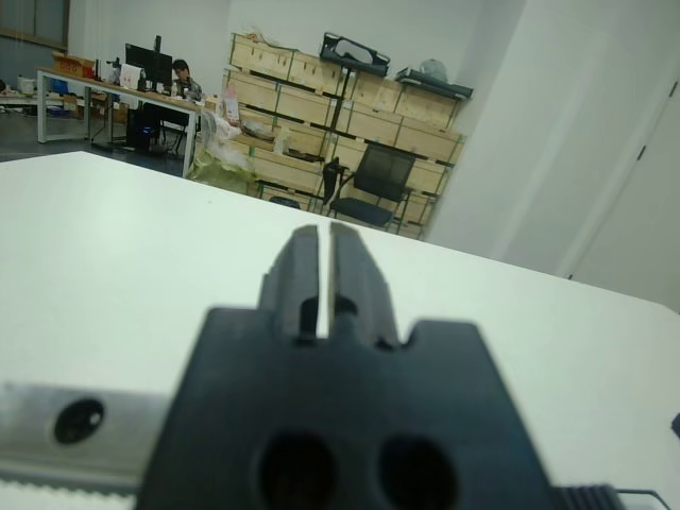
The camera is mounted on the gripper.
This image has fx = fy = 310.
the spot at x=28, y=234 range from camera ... 1.0 ft
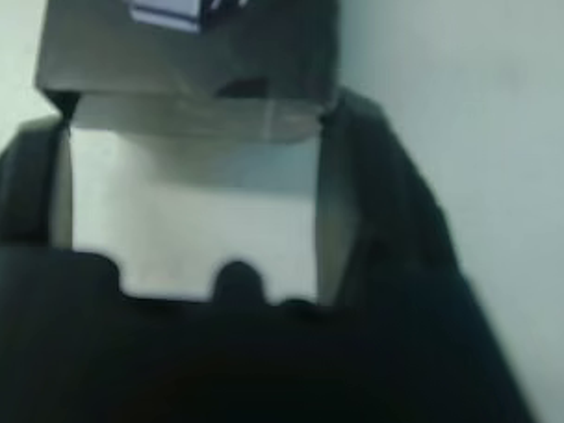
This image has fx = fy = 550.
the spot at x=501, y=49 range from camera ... 0.5 ft
